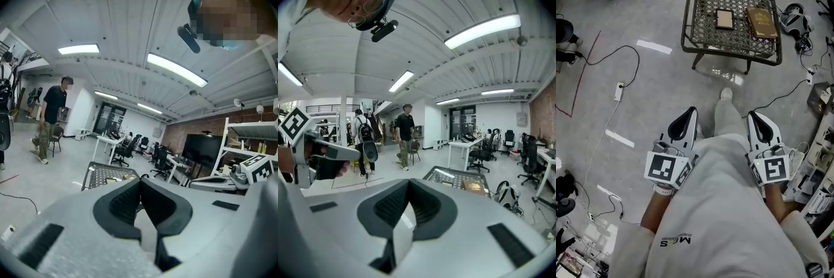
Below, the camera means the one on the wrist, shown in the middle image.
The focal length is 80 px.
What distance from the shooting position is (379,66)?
1.65 m

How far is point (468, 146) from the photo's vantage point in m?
1.82

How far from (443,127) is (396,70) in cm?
433.9

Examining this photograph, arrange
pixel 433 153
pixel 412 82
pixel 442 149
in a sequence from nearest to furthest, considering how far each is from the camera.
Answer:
pixel 412 82 < pixel 433 153 < pixel 442 149

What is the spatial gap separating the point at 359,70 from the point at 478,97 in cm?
492.8

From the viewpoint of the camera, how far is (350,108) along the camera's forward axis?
10.315 feet

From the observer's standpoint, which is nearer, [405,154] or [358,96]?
[405,154]

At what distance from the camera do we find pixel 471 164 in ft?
7.52

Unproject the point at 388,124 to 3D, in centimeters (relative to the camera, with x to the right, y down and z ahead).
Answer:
(-201.0, -104.6, 540.5)

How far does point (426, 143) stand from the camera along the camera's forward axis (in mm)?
4460

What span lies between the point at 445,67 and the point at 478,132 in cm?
302.6

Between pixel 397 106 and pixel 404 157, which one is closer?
pixel 404 157

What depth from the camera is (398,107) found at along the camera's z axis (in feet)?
16.98

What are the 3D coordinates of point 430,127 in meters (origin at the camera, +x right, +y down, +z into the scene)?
(0.746, -0.619, 4.535)

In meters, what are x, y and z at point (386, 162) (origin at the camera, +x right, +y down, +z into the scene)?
(-1.021, 0.820, 2.568)

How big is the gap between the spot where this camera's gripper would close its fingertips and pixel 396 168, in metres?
2.37

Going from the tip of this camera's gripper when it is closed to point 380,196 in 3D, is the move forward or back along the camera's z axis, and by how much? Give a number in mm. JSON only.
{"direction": "back", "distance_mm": 48}

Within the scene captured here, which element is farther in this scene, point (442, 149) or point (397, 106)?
point (397, 106)

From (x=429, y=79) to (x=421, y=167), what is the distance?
2.73 m

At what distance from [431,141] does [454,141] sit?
7.842ft

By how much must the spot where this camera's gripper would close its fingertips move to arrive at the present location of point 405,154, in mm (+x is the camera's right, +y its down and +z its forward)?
(-290, 363, 2040)

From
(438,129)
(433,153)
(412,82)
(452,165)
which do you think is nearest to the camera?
(452,165)

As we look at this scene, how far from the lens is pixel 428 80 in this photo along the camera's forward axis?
7.638 feet

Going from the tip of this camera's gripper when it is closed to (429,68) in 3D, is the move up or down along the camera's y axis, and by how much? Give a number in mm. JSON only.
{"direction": "up", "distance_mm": 2096}

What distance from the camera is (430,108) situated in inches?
175.29

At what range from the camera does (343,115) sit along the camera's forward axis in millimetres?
2580

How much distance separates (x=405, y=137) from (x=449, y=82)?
104.93 inches
